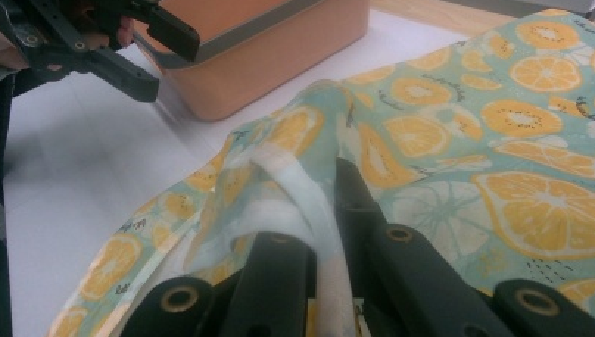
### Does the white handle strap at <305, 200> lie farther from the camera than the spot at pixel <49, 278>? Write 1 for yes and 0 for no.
0

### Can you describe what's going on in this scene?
A dark gripper is holding or touching a bunched-up piece of fabric with a fruit print, which is spread over a white surface. An orange-pink container with a grey band sits behind it, and another dark gripper is visible at the upper left.

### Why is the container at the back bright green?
It isn't green; it's orange-pink.

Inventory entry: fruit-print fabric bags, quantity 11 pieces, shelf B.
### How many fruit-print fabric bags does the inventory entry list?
The entry lists 11 pieces.

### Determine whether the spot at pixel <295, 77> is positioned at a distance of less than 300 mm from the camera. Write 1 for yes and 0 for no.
0

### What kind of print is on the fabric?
Yellow-orange fruit slices on pale green.

